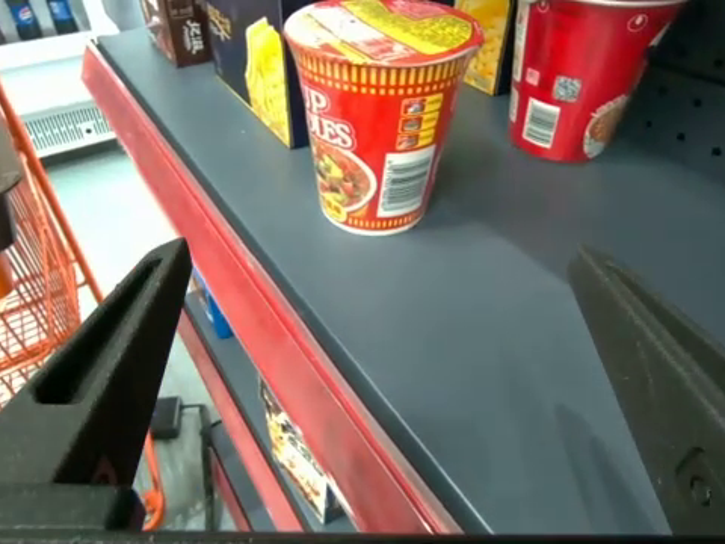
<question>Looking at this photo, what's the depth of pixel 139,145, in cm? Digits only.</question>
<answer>40.2</answer>
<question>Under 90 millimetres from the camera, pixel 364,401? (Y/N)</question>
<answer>N</answer>
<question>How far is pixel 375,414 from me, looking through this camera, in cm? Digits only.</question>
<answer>21.8</answer>
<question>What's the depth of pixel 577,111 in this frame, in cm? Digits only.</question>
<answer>33.1</answer>
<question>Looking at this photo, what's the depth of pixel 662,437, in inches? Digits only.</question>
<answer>3.5</answer>
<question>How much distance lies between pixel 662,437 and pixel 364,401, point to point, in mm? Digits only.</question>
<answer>146</answer>
